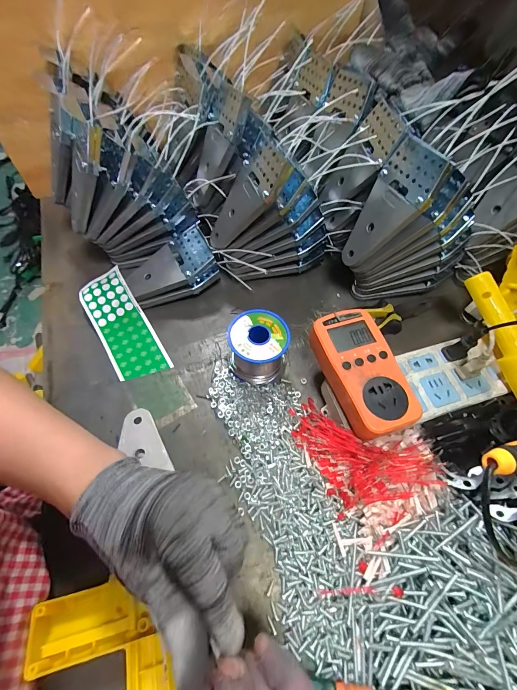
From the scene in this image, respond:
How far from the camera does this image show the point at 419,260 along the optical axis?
1.288ft

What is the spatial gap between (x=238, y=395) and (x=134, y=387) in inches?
4.86

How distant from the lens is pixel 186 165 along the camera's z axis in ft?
1.485

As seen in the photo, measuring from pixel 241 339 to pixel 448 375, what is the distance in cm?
23.4

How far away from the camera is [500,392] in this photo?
34.8 cm

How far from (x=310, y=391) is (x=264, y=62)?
18.20 inches

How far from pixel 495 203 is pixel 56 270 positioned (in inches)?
23.90

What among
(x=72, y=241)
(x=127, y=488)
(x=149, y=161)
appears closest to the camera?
(x=127, y=488)

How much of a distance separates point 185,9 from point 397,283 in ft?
1.440

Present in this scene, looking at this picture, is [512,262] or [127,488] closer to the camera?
[127,488]

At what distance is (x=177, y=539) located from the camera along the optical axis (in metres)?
0.182

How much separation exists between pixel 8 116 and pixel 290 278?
475mm

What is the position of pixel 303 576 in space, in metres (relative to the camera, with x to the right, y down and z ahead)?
(0.039, 0.201, 0.273)

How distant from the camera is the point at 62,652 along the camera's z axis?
0.240 meters

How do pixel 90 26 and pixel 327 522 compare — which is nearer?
pixel 327 522

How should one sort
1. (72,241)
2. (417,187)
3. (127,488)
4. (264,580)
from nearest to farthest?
1. (127,488)
2. (264,580)
3. (417,187)
4. (72,241)

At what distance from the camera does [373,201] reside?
14.09 inches

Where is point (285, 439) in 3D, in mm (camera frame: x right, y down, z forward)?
(28, 100, 333)

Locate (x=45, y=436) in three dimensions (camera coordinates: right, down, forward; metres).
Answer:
(-0.166, 0.071, 0.246)

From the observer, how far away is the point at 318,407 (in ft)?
1.161

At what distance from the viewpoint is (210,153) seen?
388 mm

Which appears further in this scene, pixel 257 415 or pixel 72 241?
pixel 72 241

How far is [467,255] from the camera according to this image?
1.415 ft
